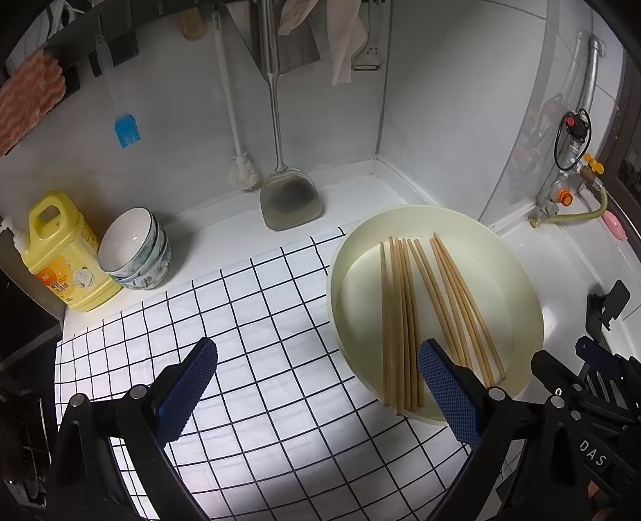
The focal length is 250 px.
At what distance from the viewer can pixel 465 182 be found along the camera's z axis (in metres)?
0.33

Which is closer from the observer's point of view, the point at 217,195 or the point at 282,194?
the point at 282,194

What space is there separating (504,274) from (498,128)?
8.28 inches

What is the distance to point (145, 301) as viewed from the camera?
1.025 ft

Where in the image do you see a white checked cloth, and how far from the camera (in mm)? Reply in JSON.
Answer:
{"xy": [244, 306], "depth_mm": 327}

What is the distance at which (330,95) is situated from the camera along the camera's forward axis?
13.99 inches

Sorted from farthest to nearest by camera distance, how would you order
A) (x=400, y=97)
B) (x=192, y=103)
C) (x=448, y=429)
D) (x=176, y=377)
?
(x=400, y=97) → (x=192, y=103) → (x=448, y=429) → (x=176, y=377)

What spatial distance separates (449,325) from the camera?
0.928 ft

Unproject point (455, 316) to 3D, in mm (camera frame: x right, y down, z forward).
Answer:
(177, 72, 290)

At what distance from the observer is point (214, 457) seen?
8.06 inches

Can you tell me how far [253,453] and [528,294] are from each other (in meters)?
0.41

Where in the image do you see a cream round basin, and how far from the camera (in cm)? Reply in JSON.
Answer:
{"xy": [519, 282], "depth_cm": 27.6}

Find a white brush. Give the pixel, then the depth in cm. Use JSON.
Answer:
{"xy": [244, 176], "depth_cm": 38.2}

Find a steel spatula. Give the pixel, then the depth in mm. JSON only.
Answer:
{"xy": [289, 195], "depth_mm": 369}

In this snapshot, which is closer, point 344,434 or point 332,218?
point 344,434

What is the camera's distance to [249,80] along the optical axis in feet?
0.92

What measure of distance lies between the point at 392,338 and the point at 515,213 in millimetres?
393

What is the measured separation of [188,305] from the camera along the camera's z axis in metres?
0.32

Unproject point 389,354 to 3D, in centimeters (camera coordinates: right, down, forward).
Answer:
(7.9, 10.7, 26.6)

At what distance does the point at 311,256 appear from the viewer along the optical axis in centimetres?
36.5

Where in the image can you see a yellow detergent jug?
(59, 253)

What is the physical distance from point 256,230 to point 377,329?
0.26 metres
